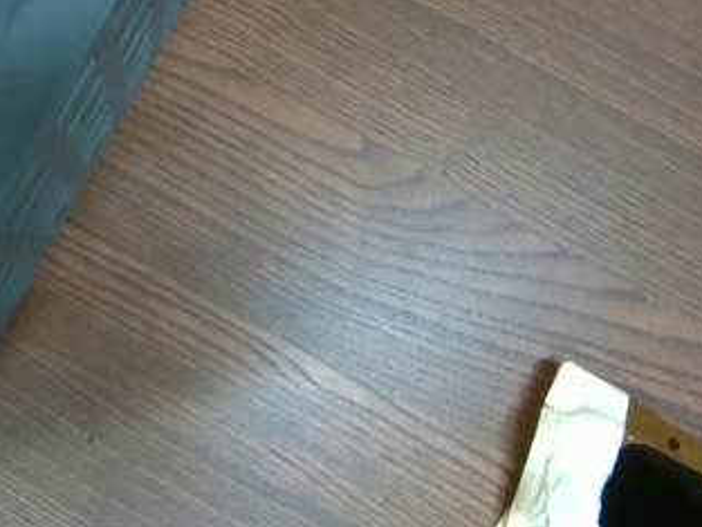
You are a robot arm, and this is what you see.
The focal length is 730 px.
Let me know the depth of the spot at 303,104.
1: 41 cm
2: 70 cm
1
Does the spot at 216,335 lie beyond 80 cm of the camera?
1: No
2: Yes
1
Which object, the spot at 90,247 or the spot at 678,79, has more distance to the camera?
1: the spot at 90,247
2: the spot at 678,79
2
